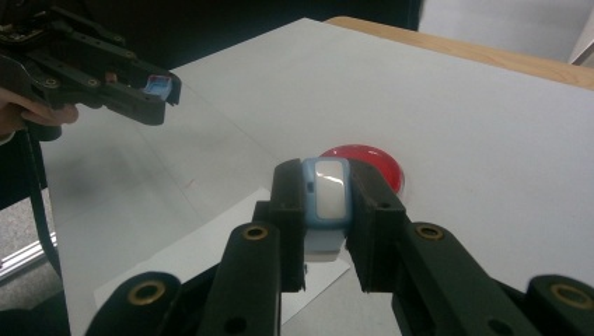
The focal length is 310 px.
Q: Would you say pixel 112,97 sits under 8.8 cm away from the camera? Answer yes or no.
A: No.
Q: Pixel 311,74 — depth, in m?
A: 0.428 m.
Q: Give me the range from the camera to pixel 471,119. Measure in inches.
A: The depth is 12.1 in.
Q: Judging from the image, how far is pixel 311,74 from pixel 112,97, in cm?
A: Somewhere around 27.7 cm.
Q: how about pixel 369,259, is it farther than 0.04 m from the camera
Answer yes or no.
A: Yes.
